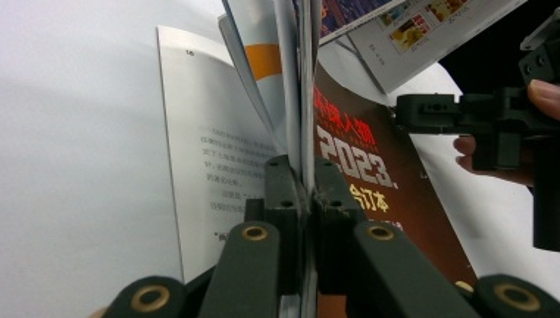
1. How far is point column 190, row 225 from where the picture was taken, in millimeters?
Around 111 mm.
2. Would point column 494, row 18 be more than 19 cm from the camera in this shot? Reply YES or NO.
YES.
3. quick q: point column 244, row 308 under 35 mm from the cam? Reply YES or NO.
NO.
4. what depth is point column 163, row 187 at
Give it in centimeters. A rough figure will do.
Around 11 cm.
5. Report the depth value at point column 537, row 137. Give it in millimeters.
Around 247 mm.
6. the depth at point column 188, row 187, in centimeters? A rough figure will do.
Around 12 cm.
